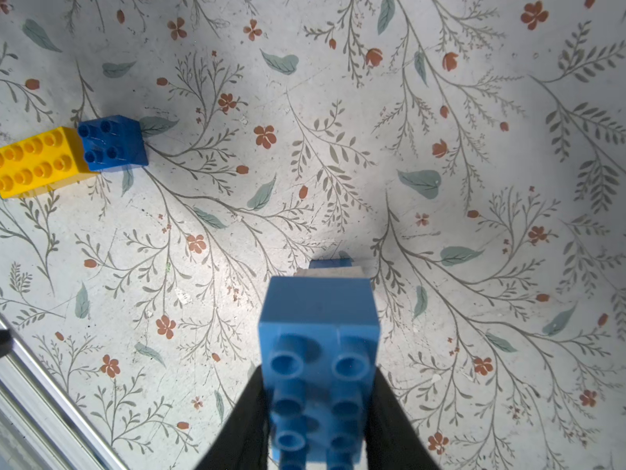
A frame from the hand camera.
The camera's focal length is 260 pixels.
How far is the surface at (493, 401) from where the picture was taken?
a. 219 millimeters
b. 386 millimeters
a.
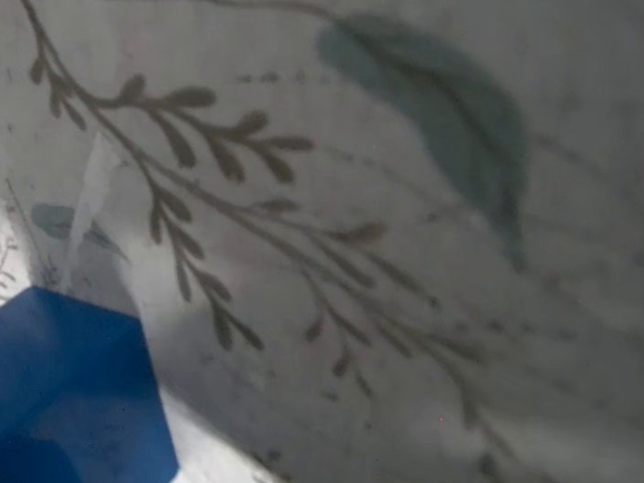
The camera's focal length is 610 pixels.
How far is the surface at (514, 457) from where the picture was taken?
a. 78 millimeters
b. 171 millimeters
a.
